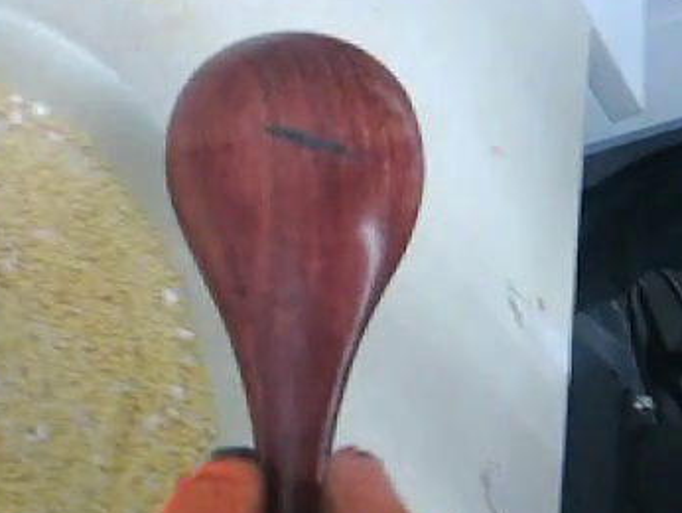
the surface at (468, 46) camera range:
0.51 m
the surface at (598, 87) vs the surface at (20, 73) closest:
the surface at (20, 73)
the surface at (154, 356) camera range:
0.20 m
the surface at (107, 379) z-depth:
0.19 m
